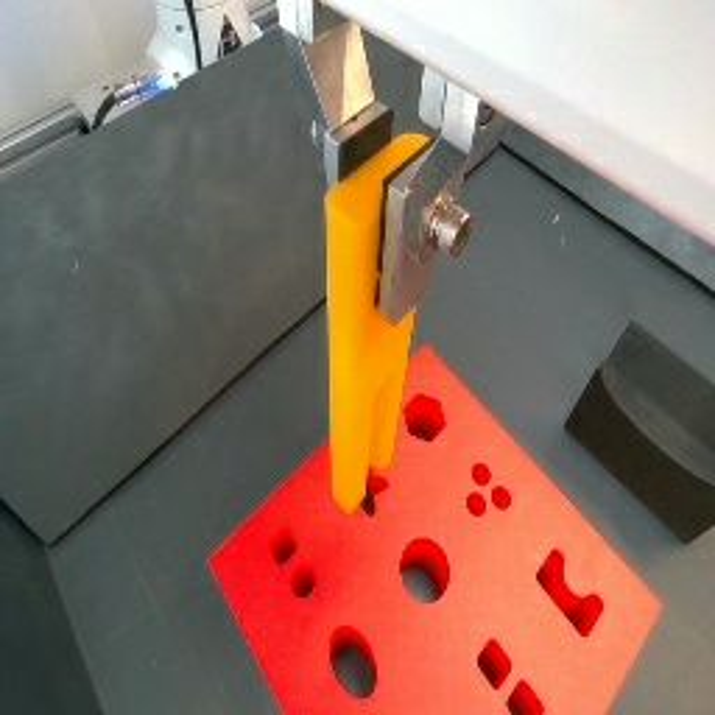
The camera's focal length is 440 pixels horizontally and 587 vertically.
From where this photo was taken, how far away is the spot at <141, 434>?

About 40.1 centimetres from the camera.

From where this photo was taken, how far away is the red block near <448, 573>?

About 31.8 centimetres from the camera.

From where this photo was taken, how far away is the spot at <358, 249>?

About 12.7 centimetres from the camera.

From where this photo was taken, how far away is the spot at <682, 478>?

About 34.1 centimetres from the camera.

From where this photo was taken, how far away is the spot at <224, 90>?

About 41.8 centimetres from the camera.

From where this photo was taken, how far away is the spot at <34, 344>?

About 35.5 centimetres from the camera.

